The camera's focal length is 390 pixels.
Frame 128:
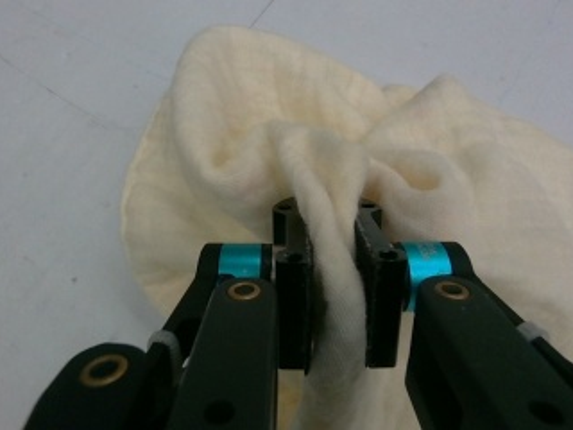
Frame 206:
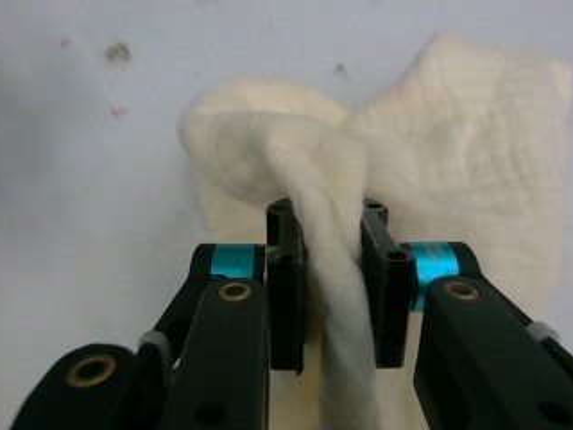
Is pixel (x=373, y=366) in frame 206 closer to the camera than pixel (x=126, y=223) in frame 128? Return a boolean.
True

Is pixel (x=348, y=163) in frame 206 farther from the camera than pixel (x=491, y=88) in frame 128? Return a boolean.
False

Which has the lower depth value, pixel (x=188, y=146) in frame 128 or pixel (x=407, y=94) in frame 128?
pixel (x=188, y=146) in frame 128

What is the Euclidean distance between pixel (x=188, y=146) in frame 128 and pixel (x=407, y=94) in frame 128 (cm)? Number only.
9.9

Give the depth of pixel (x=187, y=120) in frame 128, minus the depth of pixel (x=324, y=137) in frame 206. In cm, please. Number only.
2.9

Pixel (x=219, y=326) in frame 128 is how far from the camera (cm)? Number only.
6.0

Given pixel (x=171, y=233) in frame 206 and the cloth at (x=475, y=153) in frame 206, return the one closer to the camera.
cloth at (x=475, y=153) in frame 206

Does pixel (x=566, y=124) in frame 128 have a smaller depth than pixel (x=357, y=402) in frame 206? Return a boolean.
False

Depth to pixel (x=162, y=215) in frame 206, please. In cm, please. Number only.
19.8

